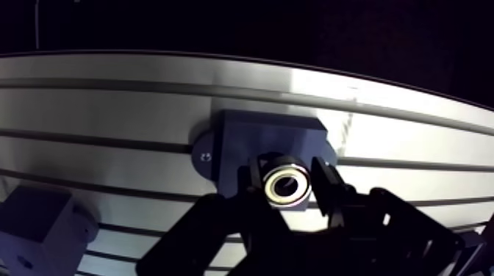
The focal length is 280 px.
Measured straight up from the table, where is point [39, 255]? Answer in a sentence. It's 7 cm up.
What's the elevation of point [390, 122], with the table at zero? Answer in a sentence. It's 0 cm up.
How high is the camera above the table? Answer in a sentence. It's 20 cm up.
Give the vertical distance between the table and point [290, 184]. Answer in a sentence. Its height is 5 cm.
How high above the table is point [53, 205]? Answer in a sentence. Its height is 2 cm.
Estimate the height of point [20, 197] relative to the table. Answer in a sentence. It's 2 cm up.
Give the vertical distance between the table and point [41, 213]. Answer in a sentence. It's 3 cm up.
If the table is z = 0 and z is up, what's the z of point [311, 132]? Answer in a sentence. It's 2 cm up.
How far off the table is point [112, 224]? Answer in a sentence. Its height is 0 cm.
